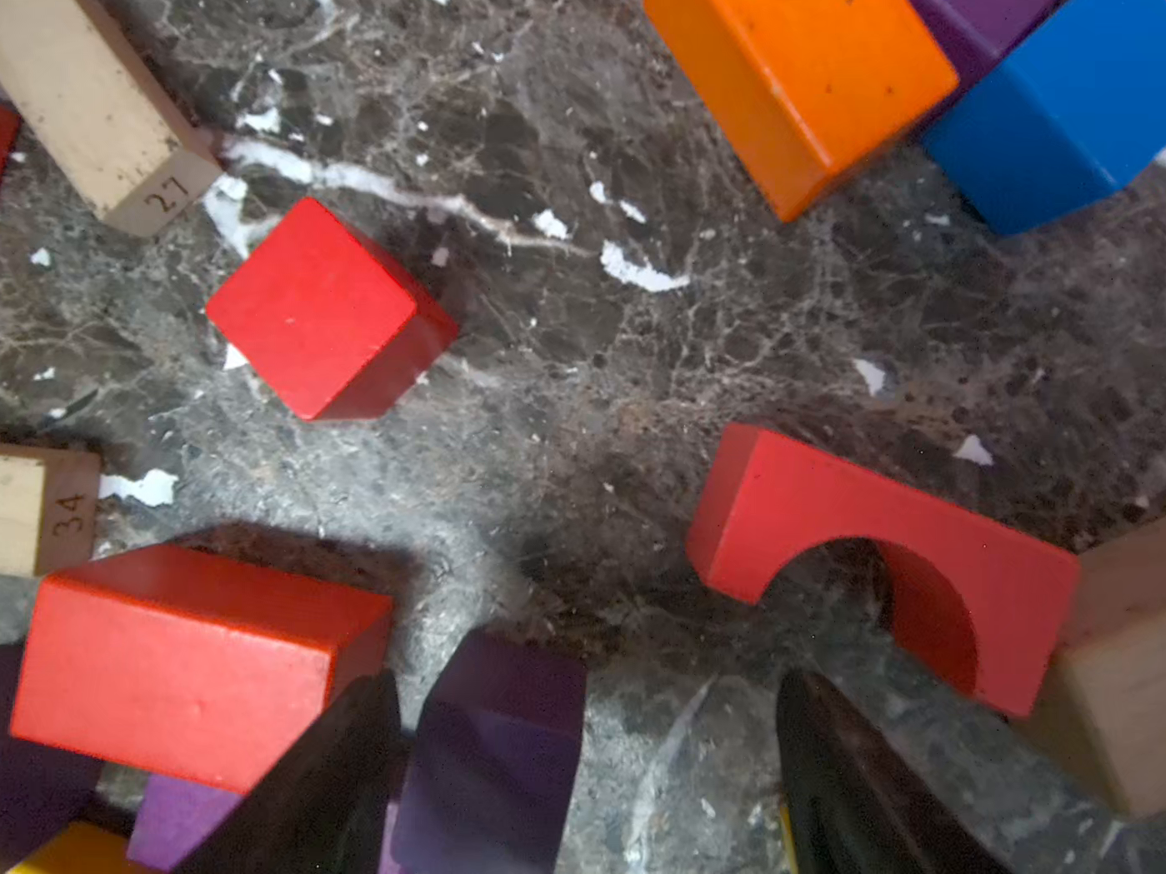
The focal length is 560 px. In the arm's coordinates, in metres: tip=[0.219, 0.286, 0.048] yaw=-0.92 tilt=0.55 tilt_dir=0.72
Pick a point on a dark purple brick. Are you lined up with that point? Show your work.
Dark purple brick: pixel (497, 746)
Going straight down, the gripper lands at: (590, 636)
Gap right in the picture ≈ -0.016 m
Gap up in the picture ≈ -0.010 m
Picture right, in the arm's axes = (cos(yaw), sin(yaw)) = (cos(-0.92), sin(-0.92)) = (0.606, -0.796)
Picture up, in the arm's axes = (-sin(yaw), cos(yaw)) = (0.796, 0.606)
Move = gap right × picture right + gap up × picture up = -0.016 × (0.606, -0.796) + (-0.010) × (0.796, 0.606) = (-0.018, 0.007) m
Target = tip + move = (0.219, 0.286) + (-0.018, 0.007) = (0.201, 0.293) m
Distance to move = √((-0.018)² + 0.007²) = 0.019 m
Lined up (within 0.02 m)? 0.019 < 0.02, so yes
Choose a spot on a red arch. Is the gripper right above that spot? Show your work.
Red arch: pixel (985, 584)
Going straight down, the gripper lands at: (590, 636)
Gap right in the picture ≈ 0.072 m
Gap up in the picture ≈ 0.020 m
Picture right, in the arm's axes = (cos(yaw), sin(yaw)) = (cos(-0.92), sin(-0.92)) = (0.606, -0.796)
Picture up, in the arm's axes = (-sin(yaw), cos(yaw)) = (0.796, 0.606)
Move = gap right × picture right + gap up × picture up = 0.072 × (0.606, -0.796) + 0.020 × (0.796, 0.606) = (0.060, -0.045) m
Target = tip + move = (0.219, 0.286) + (0.060, -0.045) = (0.279, 0.241) m
Distance to move = √(0.060² + (-0.045)²) = 0.075 m
Lined up (within 0.02 m)? 0.075 ≥ 0.02, so no
